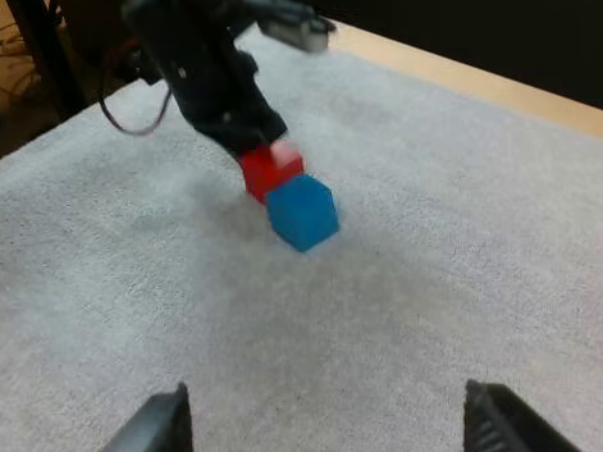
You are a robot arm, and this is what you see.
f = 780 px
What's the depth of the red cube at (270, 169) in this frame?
62.3 cm.

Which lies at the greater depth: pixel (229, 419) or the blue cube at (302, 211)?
The blue cube at (302, 211).

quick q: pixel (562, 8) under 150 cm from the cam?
Yes.

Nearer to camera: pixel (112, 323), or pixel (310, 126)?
Pixel (112, 323).

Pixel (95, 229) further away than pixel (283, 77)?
No.

